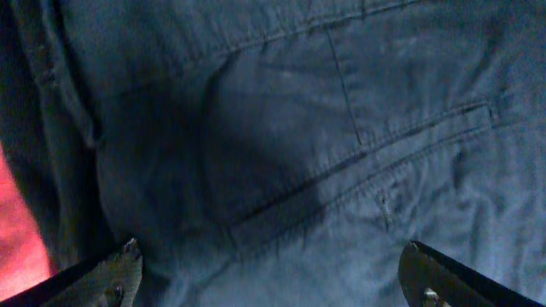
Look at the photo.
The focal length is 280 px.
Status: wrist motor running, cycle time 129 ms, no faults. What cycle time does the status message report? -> The reported cycle time is 129 ms.
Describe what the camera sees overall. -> A dark navy piece of clothing fills most of the view, with wrinkles, stitched seams and what looks like a slit pocket opening. A patch of bright red or pink shows at the left edge. Two dark gripper fingertips reach in from the bottom corners.
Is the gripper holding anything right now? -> The gripper's fingers are apart with nothing held between them, though it isn't clear whether they touch the cloth.
In this wrist-cam shot, is the blue garment @ column 342, row 128 on the left or the right side of the fingers? -> To line up with the blue garment @ column 342, row 128, the gripper must shift right.
How far does the hand need to go straight ahead to be even with the blue garment @ column 342, row 128 in millimetres? No need to be exact. -> Counting only the direction the gripper points, the blue garment @ column 342, row 128 is ahead of the jaw tips by 50 mm.
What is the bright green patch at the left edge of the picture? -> The patch at the left edge is red or pink rather than green, and it isn't clear what it belongs to.
